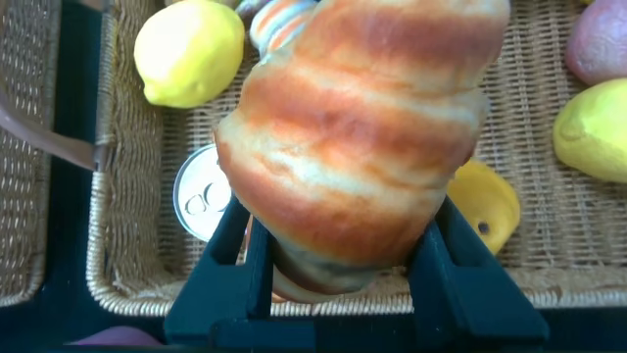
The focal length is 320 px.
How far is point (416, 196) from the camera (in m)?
0.074
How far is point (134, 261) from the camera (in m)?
0.213
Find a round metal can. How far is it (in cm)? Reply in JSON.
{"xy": [201, 196], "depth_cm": 21.3}
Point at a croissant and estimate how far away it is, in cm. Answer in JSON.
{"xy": [347, 136], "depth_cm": 6.9}
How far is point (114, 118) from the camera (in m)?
0.207
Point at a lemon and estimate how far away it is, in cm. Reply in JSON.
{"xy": [190, 37], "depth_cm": 20.8}
